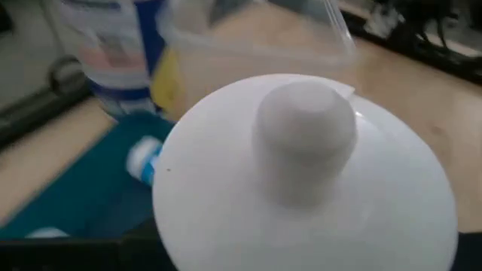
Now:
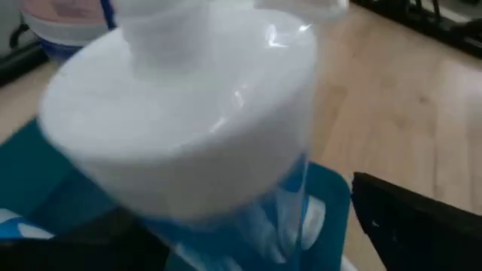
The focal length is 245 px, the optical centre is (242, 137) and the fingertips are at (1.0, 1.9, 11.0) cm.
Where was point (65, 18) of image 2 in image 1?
[116, 68]
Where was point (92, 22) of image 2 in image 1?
[137, 70]
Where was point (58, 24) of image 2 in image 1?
[110, 72]
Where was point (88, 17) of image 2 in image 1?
[134, 66]
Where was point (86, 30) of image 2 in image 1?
[131, 76]
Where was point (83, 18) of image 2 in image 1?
[129, 67]
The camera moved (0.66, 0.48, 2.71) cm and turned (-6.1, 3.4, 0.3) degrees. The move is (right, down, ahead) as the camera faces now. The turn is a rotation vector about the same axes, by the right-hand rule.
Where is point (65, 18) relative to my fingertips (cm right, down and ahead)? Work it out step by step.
Match in image 1: (116, 68)
Lens distortion: small
Corrected for the turn = (116, 68) rotated by (6.1, -3.4, -0.3) degrees = (91, 37)
Parallax in x = 91 - 65 = 26 px
Pixels from centre = 91 - 242 = -151 px
Depth = (focal length × move right - pixels from centre × move ahead) / parallax = (245 × 0.66 - (-151) × 2.71) / 26 = (161.7 - (-409.21)) / 26 = 570.91 / 26 = 22.0 cm
Right of the camera ≈ -16.1 cm
Down from the camera ≈ -10.9 cm
From the fingertips = (right, down, depth) - fingertips = (-16.1, -10.9, 22.0) - (1.0, 1.9, 11.0) = (-17.1, -12.8, 11.0) cm
Would the fingertips close on that exact spot? no
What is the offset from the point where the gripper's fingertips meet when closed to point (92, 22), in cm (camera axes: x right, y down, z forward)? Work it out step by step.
Match in image 1: (137, 70)
Lens distortion: small
Corrected for the turn = (137, 70) rotated by (6.1, -3.4, -0.3) degrees = (115, 39)
Parallax in x = 115 - 92 = 23 px
Pixels from centre = 115 - 242 = -127 px
Depth = (focal length × move right - pixels from centre × move ahead) / parallax = (245 × 0.66 - (-127) × 2.71) / 23 = (161.7 - (-344.17)) / 23 = 505.87 / 23 = 22.0 cm
Right of the camera ≈ -13.7 cm
Down from the camera ≈ -10.5 cm
From the fingertips = (right, down, depth) - fingertips = (-13.7, -10.5, 22.0) - (1.0, 1.9, 11.0) = (-14.7, -12.4, 11.0) cm
Would the fingertips close on that exact spot? no
